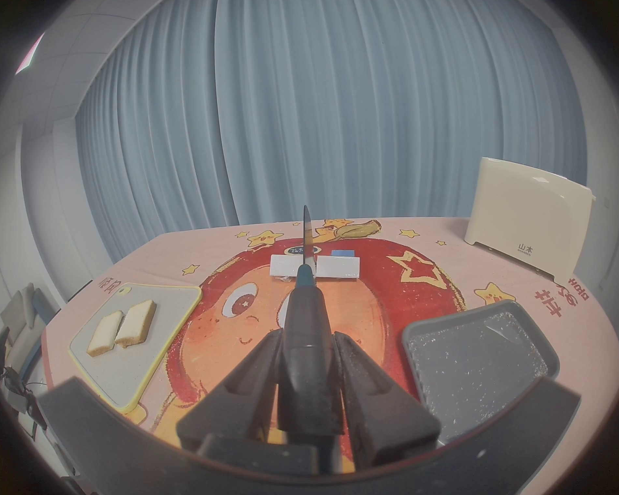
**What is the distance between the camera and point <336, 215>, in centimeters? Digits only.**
91.1

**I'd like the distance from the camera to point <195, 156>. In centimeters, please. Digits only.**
85.3

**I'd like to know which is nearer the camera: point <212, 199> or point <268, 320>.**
point <268, 320>

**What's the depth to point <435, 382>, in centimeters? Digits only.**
8.5

